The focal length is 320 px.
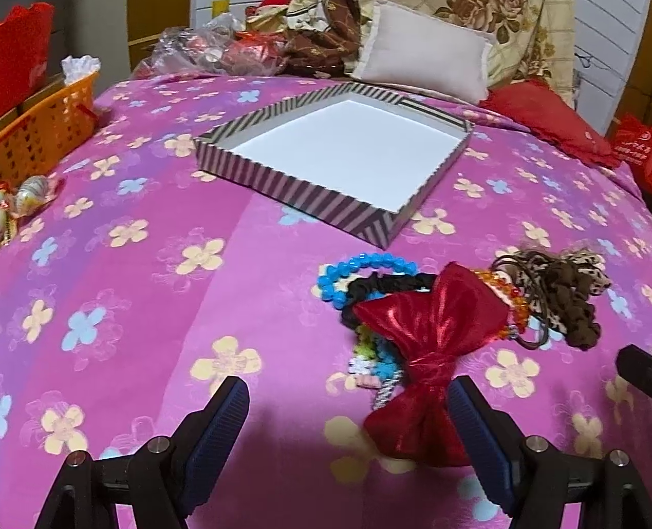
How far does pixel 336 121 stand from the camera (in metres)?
0.405

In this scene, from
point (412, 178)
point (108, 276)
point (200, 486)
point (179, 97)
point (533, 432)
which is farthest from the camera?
point (179, 97)

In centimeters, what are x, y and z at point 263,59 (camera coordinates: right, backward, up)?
(-18.2, -73.2, 57.2)

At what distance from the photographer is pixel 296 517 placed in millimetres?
116

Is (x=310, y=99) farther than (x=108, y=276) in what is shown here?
Yes

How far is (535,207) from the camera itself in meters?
0.320

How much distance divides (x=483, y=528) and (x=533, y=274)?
0.631ft

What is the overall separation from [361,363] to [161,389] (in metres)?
0.119

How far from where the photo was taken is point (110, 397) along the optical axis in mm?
148

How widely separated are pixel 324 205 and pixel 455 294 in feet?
0.418

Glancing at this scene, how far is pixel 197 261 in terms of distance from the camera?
0.226 meters

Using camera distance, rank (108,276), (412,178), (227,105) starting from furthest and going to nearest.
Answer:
(227,105) → (412,178) → (108,276)

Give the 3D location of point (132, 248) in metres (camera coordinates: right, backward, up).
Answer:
(-0.165, -0.234, 0.018)

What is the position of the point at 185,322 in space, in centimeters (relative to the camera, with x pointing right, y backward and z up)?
(-9.2, -19.0, -3.6)

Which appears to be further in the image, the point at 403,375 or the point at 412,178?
the point at 412,178

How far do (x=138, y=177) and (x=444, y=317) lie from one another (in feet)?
1.120

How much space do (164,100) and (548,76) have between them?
1.111 metres

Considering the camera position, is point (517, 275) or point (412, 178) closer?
point (517, 275)

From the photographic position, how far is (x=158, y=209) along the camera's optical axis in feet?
0.883

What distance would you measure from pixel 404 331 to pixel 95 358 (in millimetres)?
197

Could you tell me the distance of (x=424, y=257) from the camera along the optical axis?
24.1cm

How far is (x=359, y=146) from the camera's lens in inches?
14.17

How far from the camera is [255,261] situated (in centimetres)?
22.7
